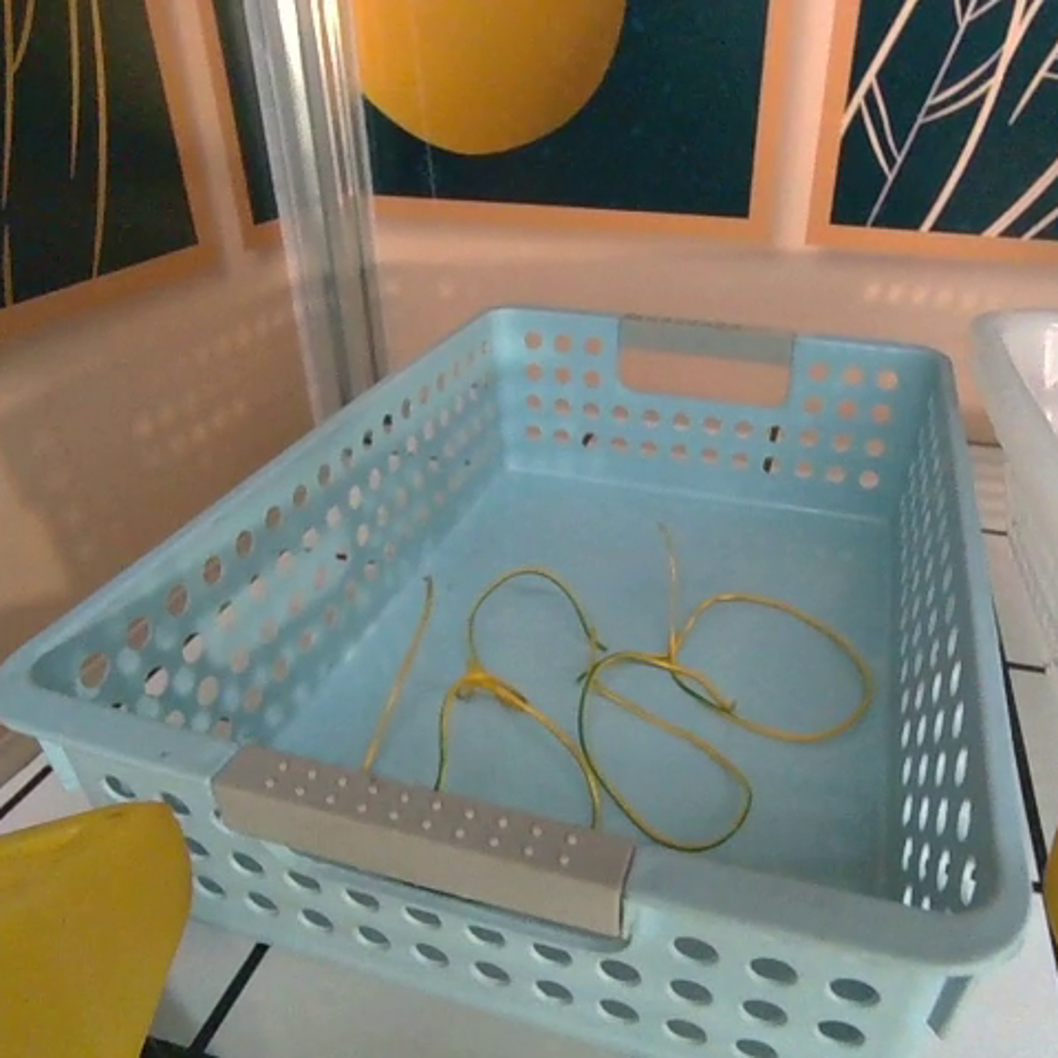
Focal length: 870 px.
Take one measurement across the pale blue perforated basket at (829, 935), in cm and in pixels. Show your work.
True size ≈ 21.2 cm
Edges: (35, 639), (1005, 713)
Size in pixels = √((1005 - 35)² + (713 - 639)²) = 973 px
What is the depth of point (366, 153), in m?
0.49
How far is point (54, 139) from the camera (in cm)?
34.0
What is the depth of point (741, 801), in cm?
25.9
